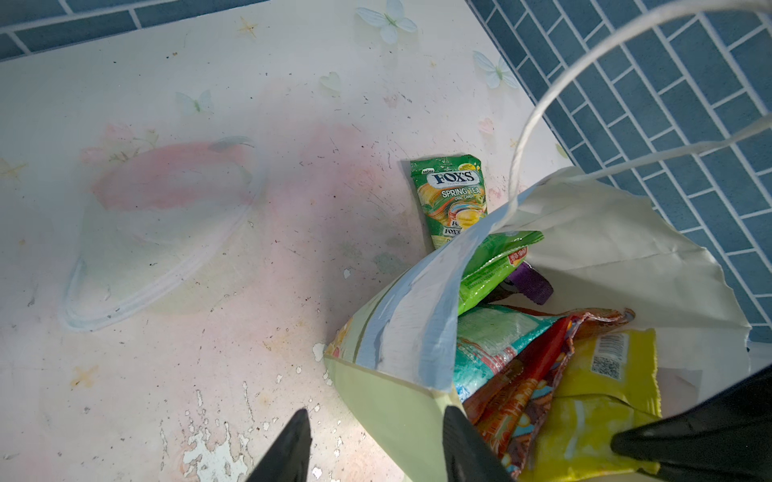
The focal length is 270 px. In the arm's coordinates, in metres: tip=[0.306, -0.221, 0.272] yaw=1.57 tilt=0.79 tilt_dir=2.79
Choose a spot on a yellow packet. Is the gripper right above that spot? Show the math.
Yellow packet: pixel (593, 409)
Spot straight below the gripper: (308, 356)
Offset right in the image: about 0.184 m
Offset up in the image: about -0.024 m
Image right, in the arm's axes = (cos(yaw), sin(yaw)) = (cos(1.57), sin(1.57)) = (0.001, 1.000)
Image up, in the arm's axes = (-sin(yaw), cos(yaw)) = (-1.000, 0.001)
Move = offset right * image right + offset up * image up = 0.184 * (0.001, 1.000) + (-0.024) * (-1.000, 0.001) = (0.024, 0.184) m
Target = tip + move = (0.306, -0.221) + (0.024, 0.184) = (0.330, -0.037) m
Distance to move = sqrt(0.024^2 + 0.184^2) = 0.186 m
Lined up (within 0.02 m)? 0.186 >= 0.02, so no
